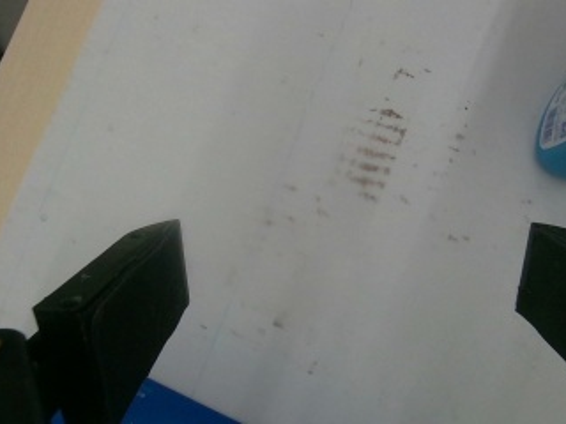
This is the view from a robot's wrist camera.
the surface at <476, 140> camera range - 27.1 centimetres
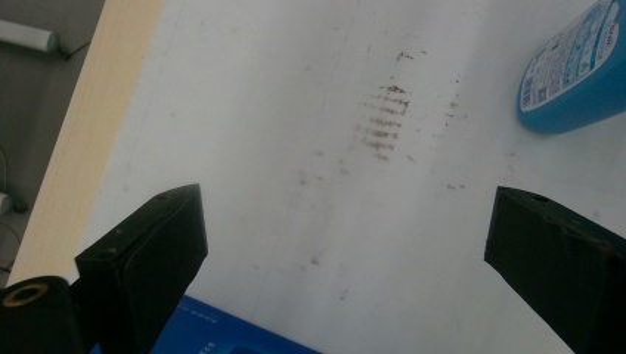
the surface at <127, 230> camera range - 6.8 centimetres
